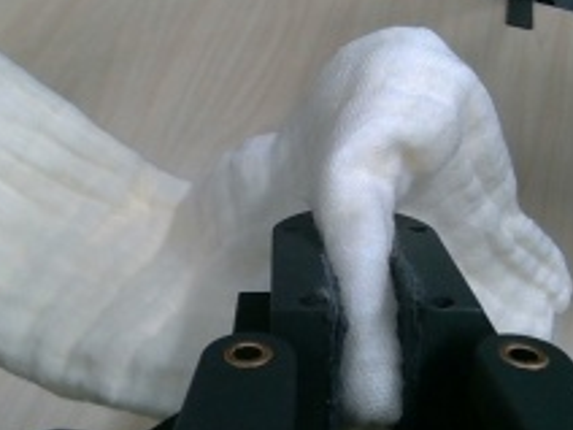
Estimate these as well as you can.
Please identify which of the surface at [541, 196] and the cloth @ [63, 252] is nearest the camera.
the cloth @ [63, 252]
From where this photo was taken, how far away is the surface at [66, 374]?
about 0.134 m
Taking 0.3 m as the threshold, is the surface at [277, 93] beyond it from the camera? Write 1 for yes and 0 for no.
1
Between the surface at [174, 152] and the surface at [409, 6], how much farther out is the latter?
about 0.102 m
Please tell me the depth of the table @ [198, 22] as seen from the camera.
about 0.451 m
